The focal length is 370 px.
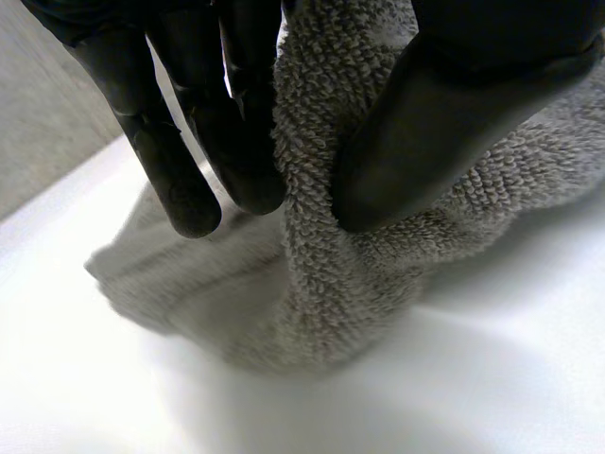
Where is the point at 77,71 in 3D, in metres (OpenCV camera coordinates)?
(-0.330, -0.233, 0.538)

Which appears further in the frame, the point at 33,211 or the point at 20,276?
the point at 33,211

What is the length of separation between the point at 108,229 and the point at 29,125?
29.3cm

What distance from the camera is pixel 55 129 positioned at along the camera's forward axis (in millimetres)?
530

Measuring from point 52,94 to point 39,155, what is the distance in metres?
0.089

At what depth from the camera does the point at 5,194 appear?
0.502 m

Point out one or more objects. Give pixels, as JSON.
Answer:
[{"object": "towel", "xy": [321, 266]}]

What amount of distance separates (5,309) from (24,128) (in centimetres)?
31.7

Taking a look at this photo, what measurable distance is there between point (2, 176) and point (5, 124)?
6.9 centimetres

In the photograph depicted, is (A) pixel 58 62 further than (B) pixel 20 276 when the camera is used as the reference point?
Yes

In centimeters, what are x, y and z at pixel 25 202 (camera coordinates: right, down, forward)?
(-39.2, -3.8, 51.8)

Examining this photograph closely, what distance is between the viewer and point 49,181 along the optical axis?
0.535 m

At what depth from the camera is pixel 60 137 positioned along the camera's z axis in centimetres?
53.6

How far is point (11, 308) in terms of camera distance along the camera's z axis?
30.2cm

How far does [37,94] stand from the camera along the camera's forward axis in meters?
0.508

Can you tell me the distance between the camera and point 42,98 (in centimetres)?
51.3

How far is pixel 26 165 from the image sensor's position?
20.22 inches
